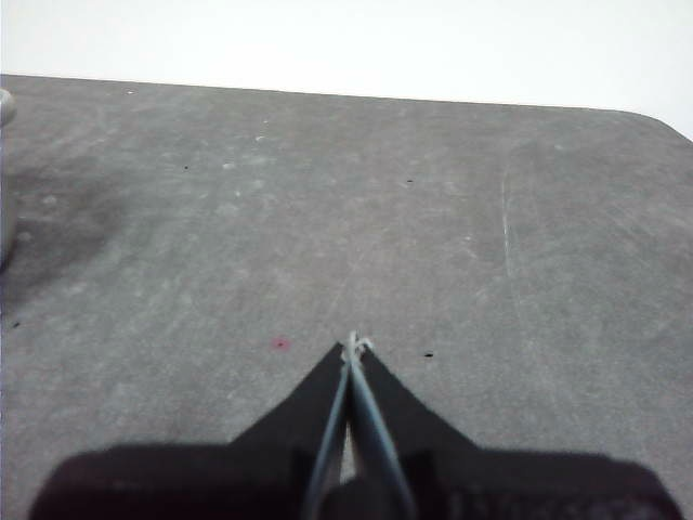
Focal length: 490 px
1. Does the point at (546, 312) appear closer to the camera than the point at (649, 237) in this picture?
Yes.
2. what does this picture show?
a dark gripper reaches over a mostly bare, worn grey surface with a pale background behind it and part of a greyish object at the left edge.
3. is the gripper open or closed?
it looks closed, with the fingertips together.
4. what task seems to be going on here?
nothing clear, the gripper's just over a mostly empty surface
